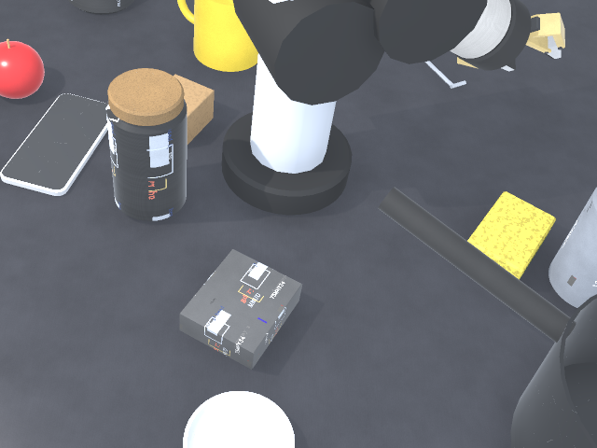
Question: How far does the sponge seen at x=512, y=233 lie from the point of view of this shot in centimeters? Just the number.
Answer: 72.5

Question: distance camera the jar seen at x=147, y=143
Report lengths in centimeters. Just the number.
Answer: 64.0

Question: What's the camera's distance to the box seen at x=241, y=308 in centimeters? Just the number.
Answer: 63.4

